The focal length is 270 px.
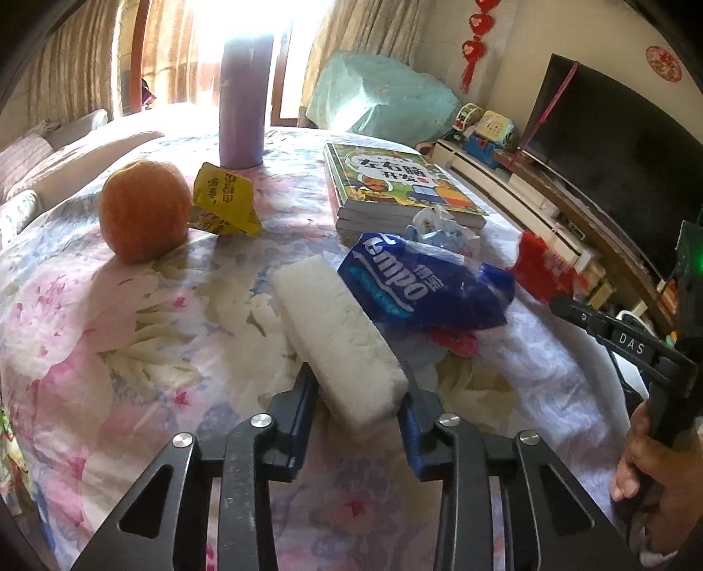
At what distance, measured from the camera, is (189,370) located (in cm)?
12.2

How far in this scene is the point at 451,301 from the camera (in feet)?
0.462

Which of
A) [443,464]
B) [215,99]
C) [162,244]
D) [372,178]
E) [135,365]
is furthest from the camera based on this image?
[215,99]

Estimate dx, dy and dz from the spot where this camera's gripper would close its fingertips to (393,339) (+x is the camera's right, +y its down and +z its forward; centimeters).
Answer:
(2.4, -1.2, 2.8)

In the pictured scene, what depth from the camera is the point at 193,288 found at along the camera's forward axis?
0.522 feet

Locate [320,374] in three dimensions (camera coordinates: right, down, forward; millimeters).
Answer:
(-12, 26, 95)

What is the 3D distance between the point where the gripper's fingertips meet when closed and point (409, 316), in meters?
0.043

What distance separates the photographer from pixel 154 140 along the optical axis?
35.9 centimetres

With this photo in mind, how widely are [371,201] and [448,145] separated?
1545 mm

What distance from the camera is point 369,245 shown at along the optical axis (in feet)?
0.472

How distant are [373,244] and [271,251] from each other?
0.293 ft

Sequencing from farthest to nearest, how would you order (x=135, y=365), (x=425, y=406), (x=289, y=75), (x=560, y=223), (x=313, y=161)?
(x=289, y=75) > (x=560, y=223) > (x=313, y=161) > (x=135, y=365) > (x=425, y=406)

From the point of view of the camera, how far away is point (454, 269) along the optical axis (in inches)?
5.59

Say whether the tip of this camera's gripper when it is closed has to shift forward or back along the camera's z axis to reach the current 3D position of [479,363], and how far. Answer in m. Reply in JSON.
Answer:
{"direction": "forward", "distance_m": 0.025}

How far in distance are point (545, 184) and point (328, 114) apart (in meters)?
1.444

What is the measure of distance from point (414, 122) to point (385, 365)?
5.567ft

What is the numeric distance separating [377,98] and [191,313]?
163.9 centimetres

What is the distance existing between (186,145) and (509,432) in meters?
0.543

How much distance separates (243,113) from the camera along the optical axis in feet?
0.802

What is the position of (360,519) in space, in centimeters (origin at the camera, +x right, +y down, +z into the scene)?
(0.3, 9.7, 9.2)

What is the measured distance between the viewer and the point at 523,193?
1.055 m

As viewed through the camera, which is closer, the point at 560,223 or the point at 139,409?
the point at 139,409

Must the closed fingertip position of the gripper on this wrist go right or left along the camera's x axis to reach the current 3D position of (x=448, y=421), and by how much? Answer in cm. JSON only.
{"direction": "right", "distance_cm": 3.0}

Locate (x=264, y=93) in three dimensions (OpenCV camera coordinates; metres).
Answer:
(-0.105, -0.248, 0.245)

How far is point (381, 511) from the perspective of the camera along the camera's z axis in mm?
96

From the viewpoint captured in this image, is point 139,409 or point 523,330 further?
point 523,330

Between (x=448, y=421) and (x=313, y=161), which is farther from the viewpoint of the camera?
(x=313, y=161)
